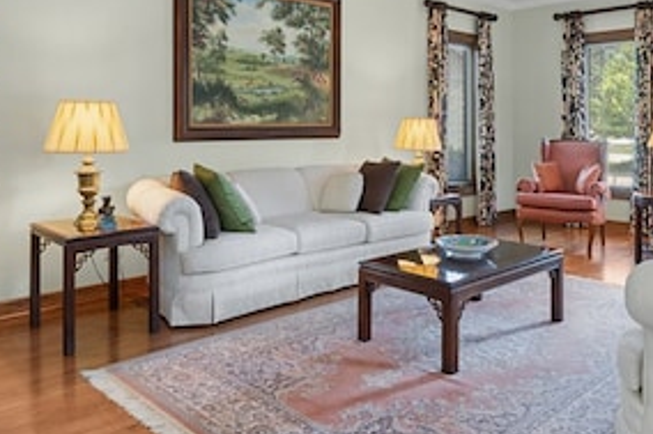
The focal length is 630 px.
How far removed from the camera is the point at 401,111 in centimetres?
680

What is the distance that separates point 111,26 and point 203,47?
29.3 inches

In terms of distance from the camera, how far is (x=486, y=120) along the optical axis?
751 cm

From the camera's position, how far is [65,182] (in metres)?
4.60

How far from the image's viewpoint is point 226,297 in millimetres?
4199

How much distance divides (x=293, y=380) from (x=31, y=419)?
1139 millimetres

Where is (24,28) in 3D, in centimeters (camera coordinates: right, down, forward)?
(-197, -127, 424)

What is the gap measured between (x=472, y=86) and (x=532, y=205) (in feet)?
6.73

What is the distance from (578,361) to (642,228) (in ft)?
10.2

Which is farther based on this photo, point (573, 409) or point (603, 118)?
point (603, 118)

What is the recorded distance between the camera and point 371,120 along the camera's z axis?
6.52 meters

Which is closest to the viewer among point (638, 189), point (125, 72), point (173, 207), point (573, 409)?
point (573, 409)

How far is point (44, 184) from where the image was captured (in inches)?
177

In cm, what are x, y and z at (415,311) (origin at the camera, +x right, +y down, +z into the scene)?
(61, 59, 425)

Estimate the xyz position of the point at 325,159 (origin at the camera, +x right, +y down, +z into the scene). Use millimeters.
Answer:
(16, -593, 6132)

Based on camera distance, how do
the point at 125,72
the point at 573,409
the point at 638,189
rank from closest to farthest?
1. the point at 573,409
2. the point at 125,72
3. the point at 638,189

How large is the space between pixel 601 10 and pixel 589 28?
0.91 ft

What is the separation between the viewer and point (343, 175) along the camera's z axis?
547 centimetres

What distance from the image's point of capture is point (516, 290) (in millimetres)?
4692

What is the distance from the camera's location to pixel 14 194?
172 inches

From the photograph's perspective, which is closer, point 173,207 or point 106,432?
point 106,432

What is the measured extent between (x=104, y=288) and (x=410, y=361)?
243 centimetres

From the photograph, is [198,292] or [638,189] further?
[638,189]
